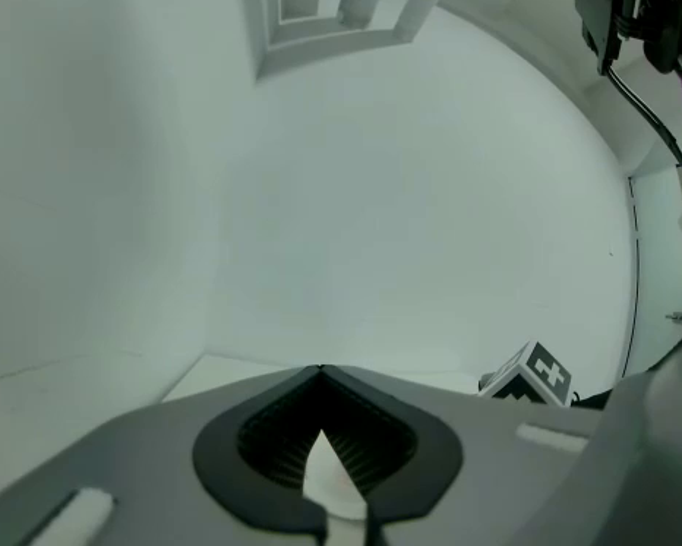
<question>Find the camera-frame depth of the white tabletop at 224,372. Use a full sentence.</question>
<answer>The white tabletop at 224,372 has a depth from the camera of 44.7 cm.</answer>
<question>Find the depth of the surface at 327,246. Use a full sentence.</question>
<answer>The surface at 327,246 has a depth from the camera of 57.4 cm.</answer>
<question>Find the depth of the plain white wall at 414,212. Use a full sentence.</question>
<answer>The plain white wall at 414,212 has a depth from the camera of 62.5 cm.</answer>
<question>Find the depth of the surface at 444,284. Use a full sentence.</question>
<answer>The surface at 444,284 has a depth from the camera of 65.1 cm.</answer>
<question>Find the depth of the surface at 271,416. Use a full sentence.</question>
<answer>The surface at 271,416 has a depth from the camera of 7.1 cm.</answer>
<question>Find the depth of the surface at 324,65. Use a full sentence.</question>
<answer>The surface at 324,65 has a depth from the camera of 56.0 cm.</answer>
